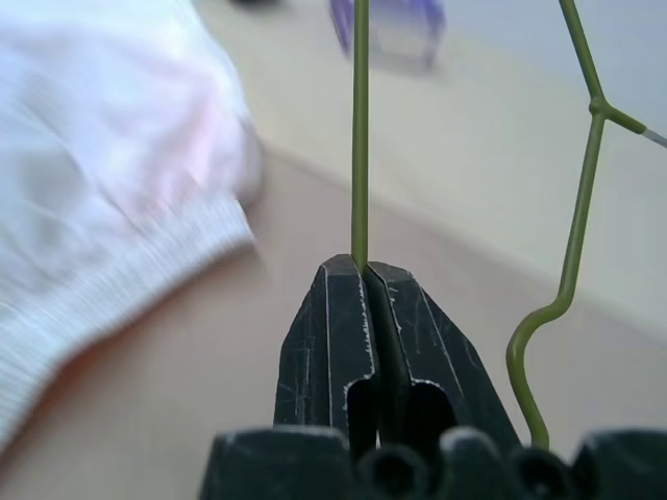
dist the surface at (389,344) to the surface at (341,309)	1.0 centimeters.
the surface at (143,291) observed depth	17.6 centimeters.
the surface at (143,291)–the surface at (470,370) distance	15.2 centimeters.
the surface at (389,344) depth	6.6 centimeters.
